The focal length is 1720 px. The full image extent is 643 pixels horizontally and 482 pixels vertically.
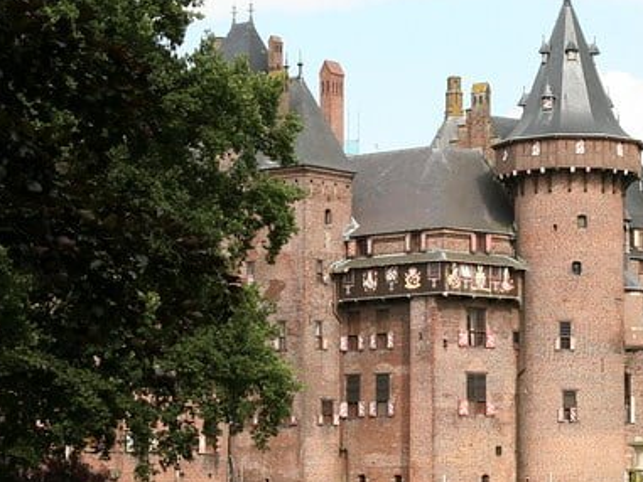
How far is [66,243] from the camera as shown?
973 cm

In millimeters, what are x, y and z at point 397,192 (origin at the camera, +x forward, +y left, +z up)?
(61583, -2717, 1716)

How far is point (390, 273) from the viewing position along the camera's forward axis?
2316 inches

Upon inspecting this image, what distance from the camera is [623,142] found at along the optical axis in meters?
58.2

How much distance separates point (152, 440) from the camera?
44.2m

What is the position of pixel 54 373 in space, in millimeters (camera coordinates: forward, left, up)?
(36382, 5520, -2769)

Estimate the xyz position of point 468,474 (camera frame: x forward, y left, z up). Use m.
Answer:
(56.92, -4.88, -7.79)

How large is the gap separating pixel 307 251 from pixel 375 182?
567cm

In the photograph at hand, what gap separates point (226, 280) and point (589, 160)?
4794 centimetres

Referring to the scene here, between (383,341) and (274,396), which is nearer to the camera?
(274,396)

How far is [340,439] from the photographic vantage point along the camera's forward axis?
5907cm

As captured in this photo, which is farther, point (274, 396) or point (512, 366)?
point (512, 366)

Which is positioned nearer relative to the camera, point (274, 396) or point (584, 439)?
point (274, 396)

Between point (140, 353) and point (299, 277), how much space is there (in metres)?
47.5

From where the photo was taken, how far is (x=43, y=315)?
12.4 meters

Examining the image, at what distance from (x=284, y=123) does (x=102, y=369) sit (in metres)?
7.61

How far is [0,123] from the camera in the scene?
9.03 m

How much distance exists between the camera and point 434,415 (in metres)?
56.9

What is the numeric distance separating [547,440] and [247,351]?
2060 cm

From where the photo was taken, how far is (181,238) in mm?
10532

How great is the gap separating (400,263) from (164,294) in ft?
157
